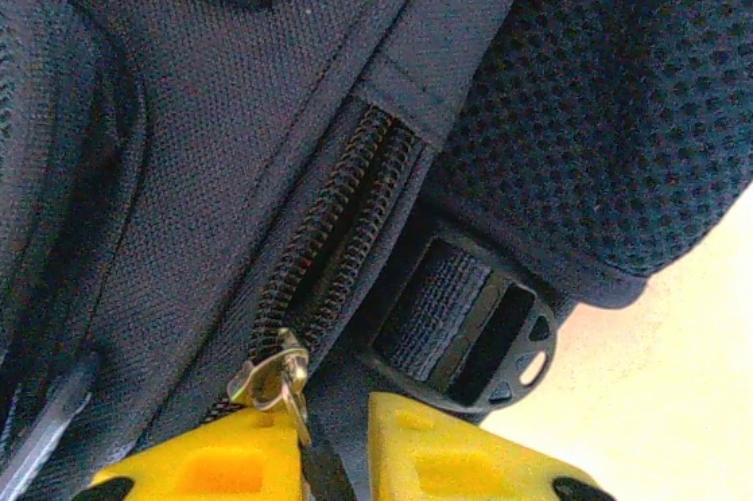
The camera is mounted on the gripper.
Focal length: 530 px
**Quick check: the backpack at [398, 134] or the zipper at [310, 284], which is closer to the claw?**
zipper

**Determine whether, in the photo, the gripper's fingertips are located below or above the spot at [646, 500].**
above

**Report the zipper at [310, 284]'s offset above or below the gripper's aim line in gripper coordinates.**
up 2.3 cm

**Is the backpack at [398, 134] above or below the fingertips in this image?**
above

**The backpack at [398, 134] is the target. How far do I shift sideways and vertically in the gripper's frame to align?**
right 0.9 cm, up 4.7 cm

